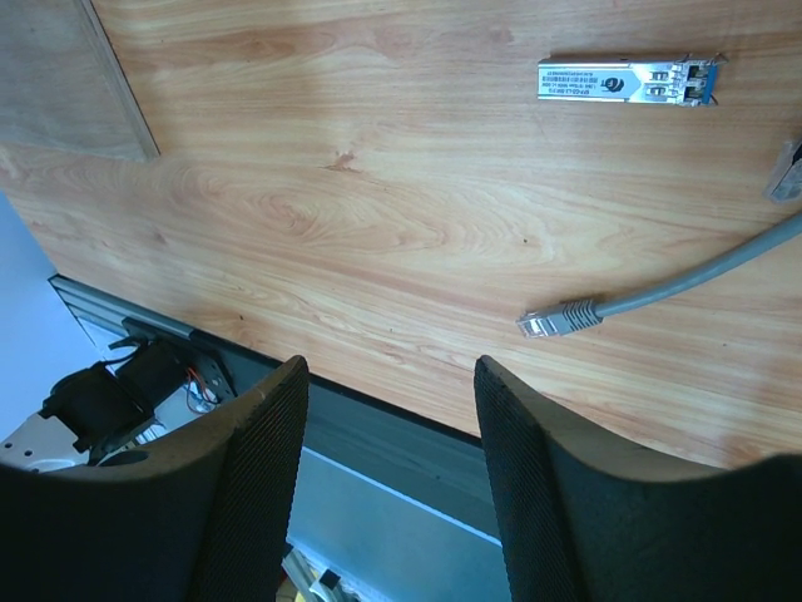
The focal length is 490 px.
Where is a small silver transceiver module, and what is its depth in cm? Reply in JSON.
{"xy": [683, 82], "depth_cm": 15.2}
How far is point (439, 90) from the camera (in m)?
0.211
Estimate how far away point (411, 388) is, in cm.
36.3
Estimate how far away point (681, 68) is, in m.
0.151
